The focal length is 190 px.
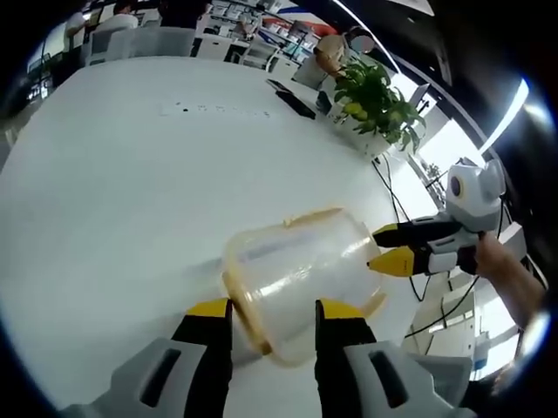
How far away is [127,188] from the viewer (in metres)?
0.17

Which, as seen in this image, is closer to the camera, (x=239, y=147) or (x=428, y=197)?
(x=239, y=147)

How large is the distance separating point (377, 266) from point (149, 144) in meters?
0.33

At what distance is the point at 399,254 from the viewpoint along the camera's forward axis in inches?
5.70

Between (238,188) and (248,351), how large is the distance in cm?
20.1

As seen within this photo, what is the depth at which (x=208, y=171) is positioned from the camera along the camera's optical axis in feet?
0.79

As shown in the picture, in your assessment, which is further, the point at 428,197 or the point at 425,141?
the point at 425,141

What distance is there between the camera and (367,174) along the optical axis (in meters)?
0.53

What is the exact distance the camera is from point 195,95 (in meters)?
0.34

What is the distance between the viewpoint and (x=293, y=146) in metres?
0.39

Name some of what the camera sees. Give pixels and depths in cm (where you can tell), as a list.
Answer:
- clear plastic container (297, 266)
- potted plant (379, 101): 45.6 cm
- white table (132, 173): 17.8 cm

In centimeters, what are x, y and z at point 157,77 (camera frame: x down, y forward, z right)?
(-38.7, 32.5, -33.4)

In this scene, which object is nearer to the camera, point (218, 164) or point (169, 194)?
point (169, 194)

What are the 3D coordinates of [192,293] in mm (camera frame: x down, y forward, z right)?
(74, 151, -80)

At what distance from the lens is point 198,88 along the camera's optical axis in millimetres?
367

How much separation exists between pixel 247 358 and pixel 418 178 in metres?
1.74

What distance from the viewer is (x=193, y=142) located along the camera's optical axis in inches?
10.08

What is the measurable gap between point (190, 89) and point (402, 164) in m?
1.36
